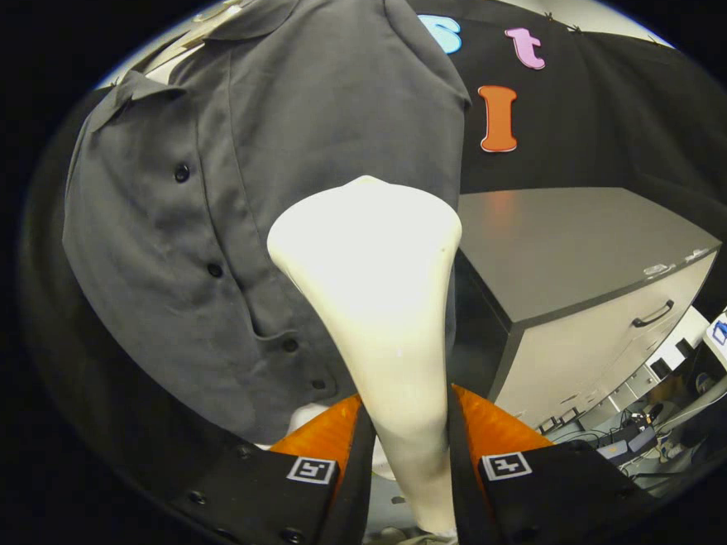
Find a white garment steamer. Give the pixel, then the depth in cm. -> (378, 306), 10.9 centimetres
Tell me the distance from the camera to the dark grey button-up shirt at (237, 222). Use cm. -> 19.2 centimetres
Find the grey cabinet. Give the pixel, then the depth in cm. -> (584, 289), 17.8 centimetres
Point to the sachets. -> not in frame
